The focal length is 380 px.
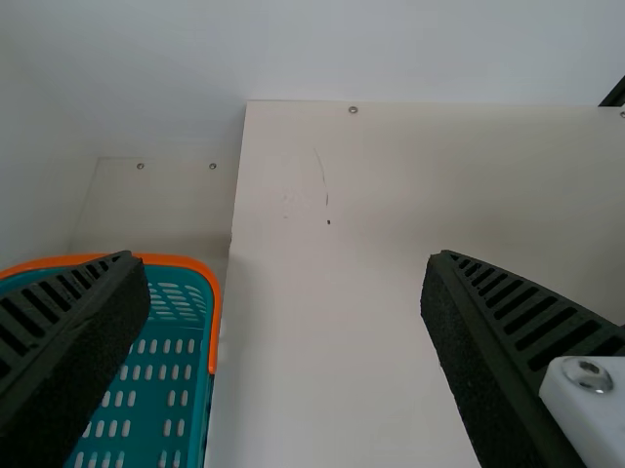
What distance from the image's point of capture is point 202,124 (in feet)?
2.173

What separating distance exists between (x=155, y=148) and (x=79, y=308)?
702 mm

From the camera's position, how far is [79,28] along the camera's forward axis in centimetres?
50.5

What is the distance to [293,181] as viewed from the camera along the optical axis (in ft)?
1.762

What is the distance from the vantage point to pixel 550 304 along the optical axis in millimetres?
83

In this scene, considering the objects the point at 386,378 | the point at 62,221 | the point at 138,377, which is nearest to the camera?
the point at 386,378

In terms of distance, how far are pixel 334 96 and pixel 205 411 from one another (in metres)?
0.476

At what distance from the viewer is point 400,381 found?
0.415 m

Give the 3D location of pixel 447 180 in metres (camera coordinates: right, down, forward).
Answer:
(0.193, -0.067, 0.542)

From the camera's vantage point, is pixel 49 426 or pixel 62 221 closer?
pixel 49 426

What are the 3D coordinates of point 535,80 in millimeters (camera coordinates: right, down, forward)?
(338, -224, 572)

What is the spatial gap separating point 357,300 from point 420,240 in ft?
0.389

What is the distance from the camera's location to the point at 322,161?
1.824ft

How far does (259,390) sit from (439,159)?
40.0 centimetres

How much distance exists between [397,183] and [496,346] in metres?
0.477

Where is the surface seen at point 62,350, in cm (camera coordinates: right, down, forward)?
(-4.9, 2.4, 7.4)

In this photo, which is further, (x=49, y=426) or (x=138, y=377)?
(x=138, y=377)

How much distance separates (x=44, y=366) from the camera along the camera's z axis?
2.76 inches

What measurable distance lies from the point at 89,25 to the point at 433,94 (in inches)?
19.68

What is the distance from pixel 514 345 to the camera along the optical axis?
0.076 m

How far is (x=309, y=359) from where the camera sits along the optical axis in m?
0.425

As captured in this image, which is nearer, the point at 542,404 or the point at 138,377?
the point at 542,404

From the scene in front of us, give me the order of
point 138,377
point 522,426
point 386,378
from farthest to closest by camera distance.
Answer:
point 138,377 → point 386,378 → point 522,426
